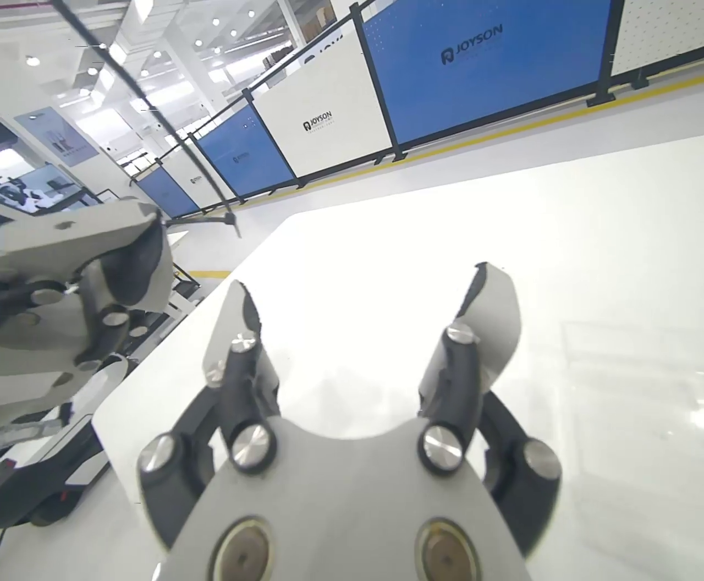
Question: what is distance of pixel (x=244, y=232) to the camera
(Unit: centimetres) Round it. Write numbers in words.
Answer: two hundred fifty-one centimetres

Question: Estimate the distance from the camera to pixel (x=333, y=333). (Unit: centimetres) Round it. Write numbers in words.
Answer: thirty-two centimetres

Question: Which one is more distant from the lens: pixel (x=352, y=364) or pixel (x=648, y=401)?
Answer: pixel (x=352, y=364)

